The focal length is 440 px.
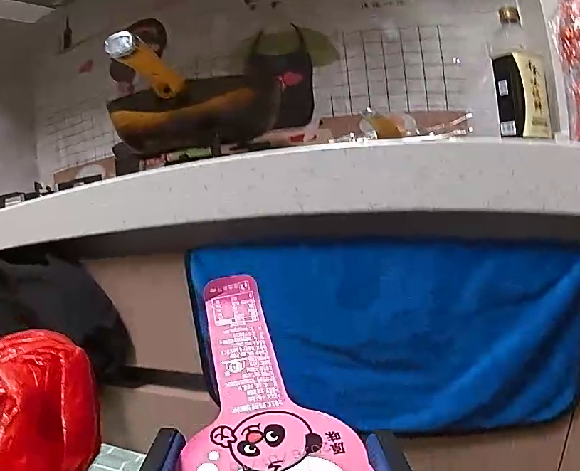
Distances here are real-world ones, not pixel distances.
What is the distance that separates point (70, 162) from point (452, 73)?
3.454 ft

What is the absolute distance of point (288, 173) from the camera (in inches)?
13.63

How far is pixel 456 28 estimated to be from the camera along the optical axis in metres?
0.801

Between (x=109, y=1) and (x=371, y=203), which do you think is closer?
(x=371, y=203)

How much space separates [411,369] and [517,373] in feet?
0.300

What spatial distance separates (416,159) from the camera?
311 mm

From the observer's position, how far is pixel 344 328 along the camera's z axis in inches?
14.12

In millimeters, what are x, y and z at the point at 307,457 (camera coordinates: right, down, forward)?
(5, 55, 99)

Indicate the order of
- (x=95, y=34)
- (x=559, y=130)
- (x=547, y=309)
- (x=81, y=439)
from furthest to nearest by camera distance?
(x=95, y=34), (x=559, y=130), (x=547, y=309), (x=81, y=439)

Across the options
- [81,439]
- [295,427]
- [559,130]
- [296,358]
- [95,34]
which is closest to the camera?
[295,427]

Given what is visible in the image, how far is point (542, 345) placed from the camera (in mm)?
301

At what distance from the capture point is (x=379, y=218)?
346 millimetres

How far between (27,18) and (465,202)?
1.481 m

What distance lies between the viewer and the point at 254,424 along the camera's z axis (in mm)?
109

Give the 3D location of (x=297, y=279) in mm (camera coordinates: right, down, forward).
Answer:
(7, 37, 370)

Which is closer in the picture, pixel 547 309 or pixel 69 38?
pixel 547 309

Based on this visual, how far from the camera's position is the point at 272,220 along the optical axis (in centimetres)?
37.8

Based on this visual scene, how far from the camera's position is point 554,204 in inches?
10.99

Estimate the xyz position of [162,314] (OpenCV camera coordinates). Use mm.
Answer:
(-133, 80, 437)

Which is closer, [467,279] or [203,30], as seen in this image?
[467,279]

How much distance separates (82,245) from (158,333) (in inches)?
5.42

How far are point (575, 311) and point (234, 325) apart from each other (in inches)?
11.28

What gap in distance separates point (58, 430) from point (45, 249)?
16.06 inches
